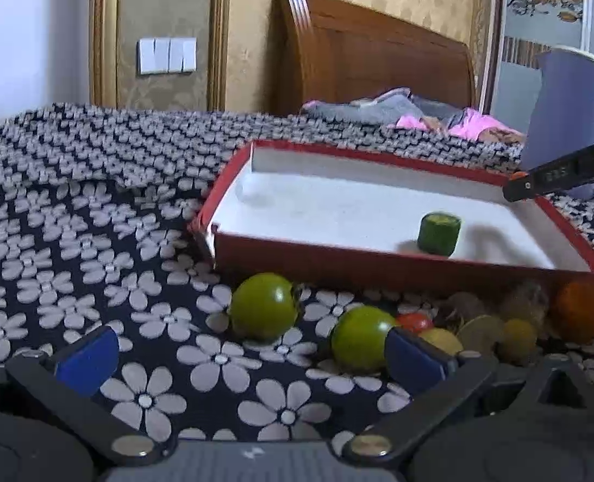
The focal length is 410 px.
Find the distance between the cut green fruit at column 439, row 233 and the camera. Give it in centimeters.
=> around 29.4 centimeters
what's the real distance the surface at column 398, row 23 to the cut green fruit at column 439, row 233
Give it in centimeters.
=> around 172.5 centimeters
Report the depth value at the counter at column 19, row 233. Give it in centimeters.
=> around 26.2 centimeters
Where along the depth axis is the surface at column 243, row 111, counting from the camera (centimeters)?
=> around 124.9 centimeters
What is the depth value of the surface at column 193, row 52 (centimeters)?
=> around 98.9 centimeters
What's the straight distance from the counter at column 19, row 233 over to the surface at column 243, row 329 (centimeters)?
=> around 20.2 centimeters
